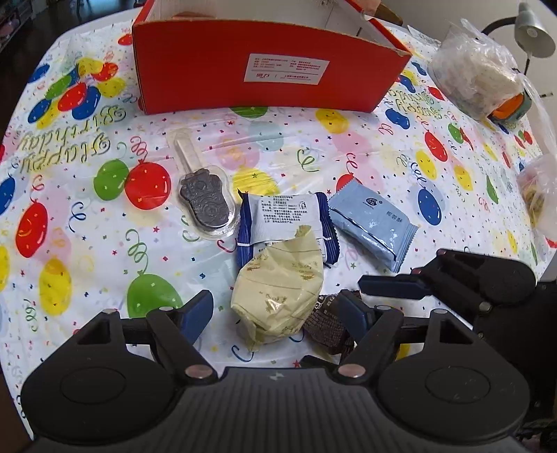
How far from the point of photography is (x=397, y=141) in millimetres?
299

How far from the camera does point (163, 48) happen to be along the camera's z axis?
0.161 metres

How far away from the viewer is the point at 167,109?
233 mm

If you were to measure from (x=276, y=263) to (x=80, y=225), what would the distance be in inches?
6.63

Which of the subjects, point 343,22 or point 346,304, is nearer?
point 346,304

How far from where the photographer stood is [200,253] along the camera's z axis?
194mm

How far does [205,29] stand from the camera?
0.154m

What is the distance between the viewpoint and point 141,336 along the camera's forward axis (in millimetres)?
86

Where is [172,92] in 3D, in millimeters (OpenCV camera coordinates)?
(-100, -135, 212)

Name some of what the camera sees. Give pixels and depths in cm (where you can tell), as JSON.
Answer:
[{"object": "cream wrapped snack", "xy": [278, 289], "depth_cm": 14.3}, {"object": "desk lamp", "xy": [532, 27]}, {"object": "balloon-print tablecloth", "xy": [87, 208], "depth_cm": 18.2}, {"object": "dark chocolate lollipop", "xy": [205, 202], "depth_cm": 20.2}, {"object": "light blue packet", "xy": [372, 227], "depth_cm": 22.0}, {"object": "white-and-blue packet", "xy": [285, 219], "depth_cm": 20.4}]

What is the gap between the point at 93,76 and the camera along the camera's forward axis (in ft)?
0.750

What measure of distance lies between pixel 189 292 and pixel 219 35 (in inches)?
8.12

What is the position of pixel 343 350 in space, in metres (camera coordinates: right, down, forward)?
(0.050, 0.087, 0.175)

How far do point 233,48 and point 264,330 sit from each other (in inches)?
8.58

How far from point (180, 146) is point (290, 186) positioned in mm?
110

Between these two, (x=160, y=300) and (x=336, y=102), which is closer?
(x=160, y=300)

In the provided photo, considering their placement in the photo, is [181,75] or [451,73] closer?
[181,75]

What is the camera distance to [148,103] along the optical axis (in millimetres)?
215
